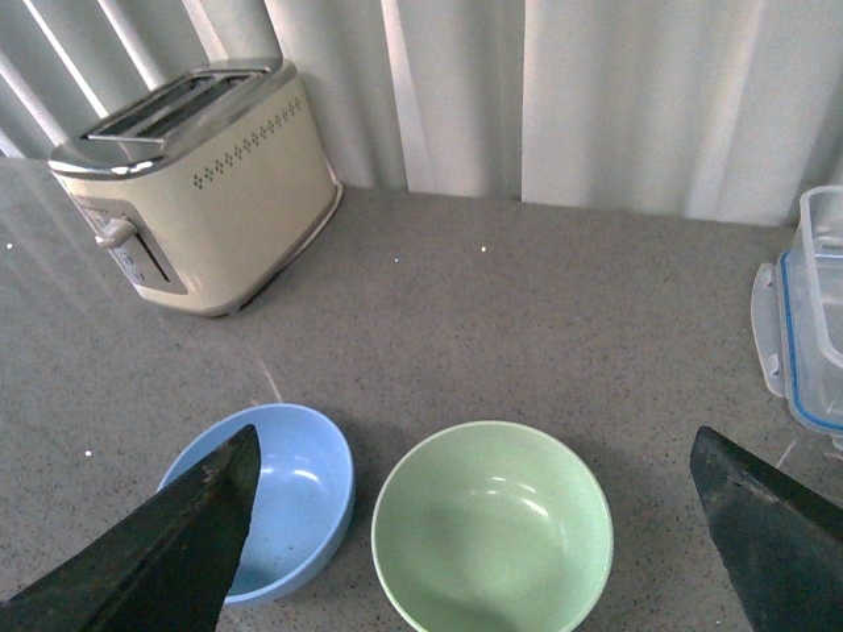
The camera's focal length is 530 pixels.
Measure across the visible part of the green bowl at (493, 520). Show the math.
Actual span ≈ 13.0 cm
Edge pixels: (373, 526), (611, 526)
Span in the image = 611 − 373 = 238 px
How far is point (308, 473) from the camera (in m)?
0.38
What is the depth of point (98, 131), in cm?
49.5
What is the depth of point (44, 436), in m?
0.46
